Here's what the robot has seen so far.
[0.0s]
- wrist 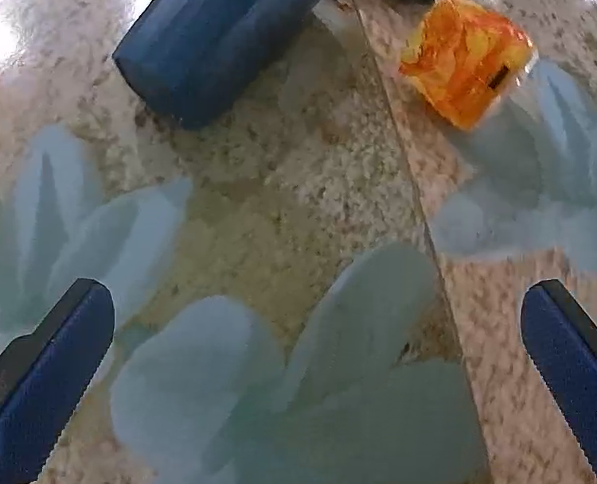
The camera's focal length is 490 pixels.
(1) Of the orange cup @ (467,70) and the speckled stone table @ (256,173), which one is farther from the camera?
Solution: speckled stone table
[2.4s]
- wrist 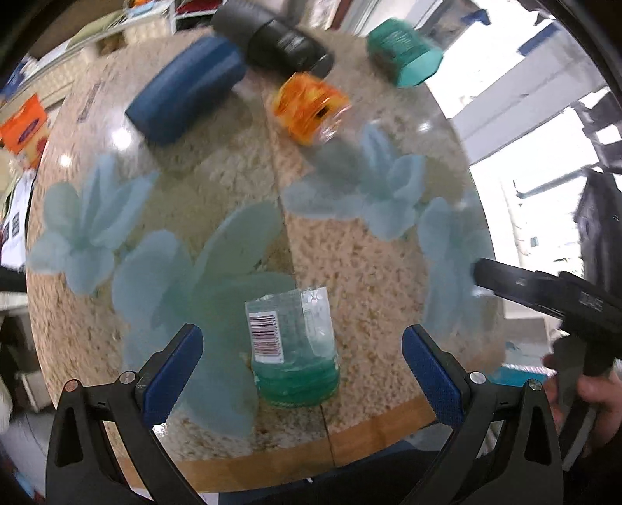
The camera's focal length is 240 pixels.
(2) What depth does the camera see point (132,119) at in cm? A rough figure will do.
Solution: 15
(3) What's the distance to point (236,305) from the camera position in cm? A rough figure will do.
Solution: 19
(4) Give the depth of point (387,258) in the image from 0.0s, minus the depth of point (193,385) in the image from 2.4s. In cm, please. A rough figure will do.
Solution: 7
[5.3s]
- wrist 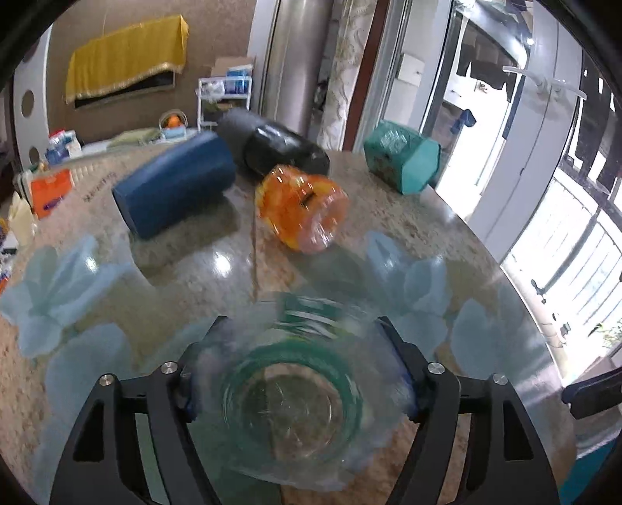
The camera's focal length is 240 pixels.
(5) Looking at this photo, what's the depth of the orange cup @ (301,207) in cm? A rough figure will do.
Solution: 16
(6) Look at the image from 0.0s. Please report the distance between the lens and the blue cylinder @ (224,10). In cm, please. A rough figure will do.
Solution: 20
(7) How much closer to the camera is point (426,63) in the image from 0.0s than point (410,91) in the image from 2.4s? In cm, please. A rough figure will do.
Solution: 7
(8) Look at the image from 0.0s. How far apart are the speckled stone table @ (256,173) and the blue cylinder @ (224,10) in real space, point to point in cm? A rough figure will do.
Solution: 8
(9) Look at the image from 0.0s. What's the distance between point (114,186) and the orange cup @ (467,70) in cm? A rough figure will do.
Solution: 19
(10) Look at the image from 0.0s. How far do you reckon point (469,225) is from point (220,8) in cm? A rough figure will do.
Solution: 17
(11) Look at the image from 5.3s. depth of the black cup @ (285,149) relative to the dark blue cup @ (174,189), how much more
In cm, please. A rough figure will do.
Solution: 5
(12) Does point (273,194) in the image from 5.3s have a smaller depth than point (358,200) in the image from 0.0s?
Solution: Yes.
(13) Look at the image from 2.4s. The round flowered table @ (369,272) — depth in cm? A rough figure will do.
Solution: 22
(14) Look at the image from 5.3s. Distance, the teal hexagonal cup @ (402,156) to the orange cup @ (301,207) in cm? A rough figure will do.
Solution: 22
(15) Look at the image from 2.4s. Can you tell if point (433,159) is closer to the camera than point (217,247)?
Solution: No.
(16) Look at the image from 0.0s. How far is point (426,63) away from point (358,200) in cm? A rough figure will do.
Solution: 8
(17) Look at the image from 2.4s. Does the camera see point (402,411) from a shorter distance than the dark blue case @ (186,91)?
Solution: No.
